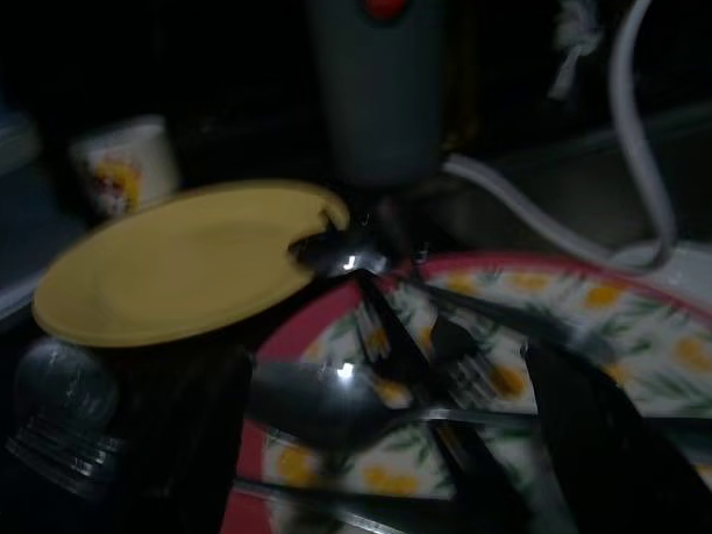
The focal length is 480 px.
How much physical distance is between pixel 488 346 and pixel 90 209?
1.196 feet

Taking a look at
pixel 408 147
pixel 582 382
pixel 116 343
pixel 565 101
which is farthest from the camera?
pixel 565 101

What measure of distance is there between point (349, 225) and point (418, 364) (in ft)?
0.430

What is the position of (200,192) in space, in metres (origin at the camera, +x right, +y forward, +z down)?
(-0.129, 0.387, -0.062)

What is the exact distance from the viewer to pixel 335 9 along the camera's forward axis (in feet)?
1.157

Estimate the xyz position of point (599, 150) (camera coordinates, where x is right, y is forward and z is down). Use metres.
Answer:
(0.248, 0.469, -0.118)

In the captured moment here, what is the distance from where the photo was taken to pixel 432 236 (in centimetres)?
32.7

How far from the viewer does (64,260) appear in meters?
0.311

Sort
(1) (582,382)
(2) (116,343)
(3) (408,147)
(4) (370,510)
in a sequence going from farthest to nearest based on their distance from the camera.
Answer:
(3) (408,147), (2) (116,343), (4) (370,510), (1) (582,382)

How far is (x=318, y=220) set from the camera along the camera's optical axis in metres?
0.344

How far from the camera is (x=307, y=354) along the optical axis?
0.219 metres

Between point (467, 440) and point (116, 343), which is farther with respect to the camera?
point (116, 343)

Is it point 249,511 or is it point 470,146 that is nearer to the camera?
point 249,511

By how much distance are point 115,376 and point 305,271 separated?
11.6cm

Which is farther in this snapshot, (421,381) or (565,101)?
(565,101)

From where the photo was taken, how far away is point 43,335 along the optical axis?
0.904ft

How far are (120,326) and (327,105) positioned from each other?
10.21 inches

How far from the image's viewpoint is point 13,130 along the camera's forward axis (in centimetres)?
28.5

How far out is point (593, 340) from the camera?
201mm

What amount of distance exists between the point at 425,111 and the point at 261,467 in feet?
1.018

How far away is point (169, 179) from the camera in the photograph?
40.5cm

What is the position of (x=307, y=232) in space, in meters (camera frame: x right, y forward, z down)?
(-0.035, 0.336, -0.025)

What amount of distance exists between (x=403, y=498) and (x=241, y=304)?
154mm
